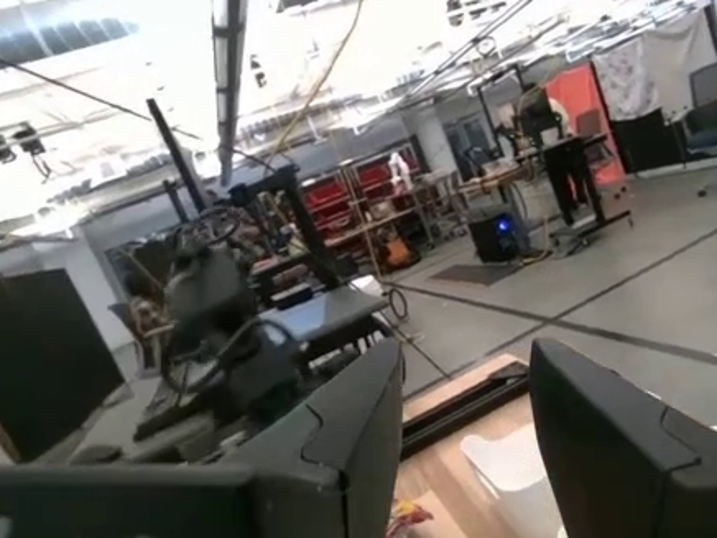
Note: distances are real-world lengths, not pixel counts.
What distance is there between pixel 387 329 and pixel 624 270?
2.98 m

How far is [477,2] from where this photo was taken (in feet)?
17.40

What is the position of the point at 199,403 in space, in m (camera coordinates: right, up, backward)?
(-0.374, -0.324, -1.326)

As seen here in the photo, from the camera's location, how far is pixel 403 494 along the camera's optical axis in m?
0.70

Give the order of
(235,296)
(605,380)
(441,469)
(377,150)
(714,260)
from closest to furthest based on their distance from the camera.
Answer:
1. (605,380)
2. (235,296)
3. (441,469)
4. (714,260)
5. (377,150)

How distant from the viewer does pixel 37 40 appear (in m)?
3.32

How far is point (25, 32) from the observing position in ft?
10.75

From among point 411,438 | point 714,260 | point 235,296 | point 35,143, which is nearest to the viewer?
point 235,296

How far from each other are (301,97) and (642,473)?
5.60 meters

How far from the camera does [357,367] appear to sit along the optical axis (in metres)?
0.09

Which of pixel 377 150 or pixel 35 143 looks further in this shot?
pixel 377 150

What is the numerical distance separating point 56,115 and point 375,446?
5.58 metres

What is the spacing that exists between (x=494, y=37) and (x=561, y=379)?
6.08 m

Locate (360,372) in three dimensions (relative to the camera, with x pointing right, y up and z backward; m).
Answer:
(0.001, -0.017, -0.088)

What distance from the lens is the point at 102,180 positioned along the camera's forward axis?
5.12m

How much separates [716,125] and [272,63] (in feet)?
13.76

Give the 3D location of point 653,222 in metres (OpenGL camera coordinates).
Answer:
(2.597, 0.406, -4.423)

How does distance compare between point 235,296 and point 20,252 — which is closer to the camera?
point 235,296

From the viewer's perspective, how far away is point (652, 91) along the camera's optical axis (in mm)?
4982

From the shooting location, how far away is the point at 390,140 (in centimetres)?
569.2

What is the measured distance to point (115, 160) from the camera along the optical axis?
16.776 feet

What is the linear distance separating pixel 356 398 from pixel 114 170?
5.59 meters

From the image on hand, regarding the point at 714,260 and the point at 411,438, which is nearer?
the point at 411,438
